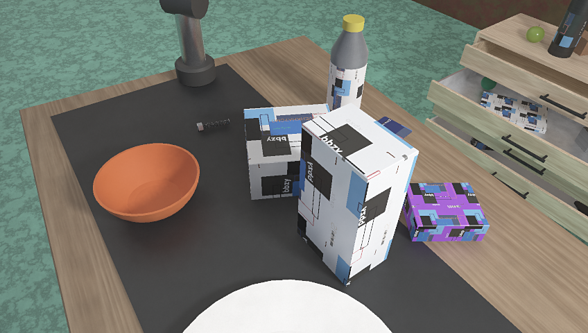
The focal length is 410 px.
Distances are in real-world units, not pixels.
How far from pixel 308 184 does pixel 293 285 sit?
0.11 m

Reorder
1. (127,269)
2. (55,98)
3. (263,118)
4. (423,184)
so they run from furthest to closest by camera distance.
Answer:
1. (55,98)
2. (263,118)
3. (423,184)
4. (127,269)

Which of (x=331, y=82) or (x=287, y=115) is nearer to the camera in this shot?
(x=287, y=115)

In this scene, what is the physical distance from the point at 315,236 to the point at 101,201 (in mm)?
248

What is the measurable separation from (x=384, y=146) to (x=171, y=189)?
301mm

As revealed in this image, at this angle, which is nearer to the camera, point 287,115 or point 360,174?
point 360,174

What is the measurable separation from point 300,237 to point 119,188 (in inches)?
9.36

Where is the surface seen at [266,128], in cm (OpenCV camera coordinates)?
(-3.6, -4.9, 54.1)

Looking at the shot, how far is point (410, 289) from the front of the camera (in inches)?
17.56

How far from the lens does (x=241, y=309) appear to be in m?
0.41

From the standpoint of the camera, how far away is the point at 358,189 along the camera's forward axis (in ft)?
1.15

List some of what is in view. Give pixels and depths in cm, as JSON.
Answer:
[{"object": "bottle", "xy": [347, 64], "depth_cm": 59.6}, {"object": "box", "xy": [444, 213], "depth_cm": 48.6}, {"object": "bolt", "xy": [211, 125], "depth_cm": 63.4}, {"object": "bowl", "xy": [147, 182], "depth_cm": 54.7}]

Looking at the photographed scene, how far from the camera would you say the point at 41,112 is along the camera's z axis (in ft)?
2.19

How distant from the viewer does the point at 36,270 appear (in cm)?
135.0

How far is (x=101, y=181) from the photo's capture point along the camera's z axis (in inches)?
19.78

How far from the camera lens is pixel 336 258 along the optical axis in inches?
17.22

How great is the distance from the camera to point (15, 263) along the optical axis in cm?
136.9

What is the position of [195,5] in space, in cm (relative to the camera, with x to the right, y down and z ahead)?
(-15.1, -24.5, 63.1)
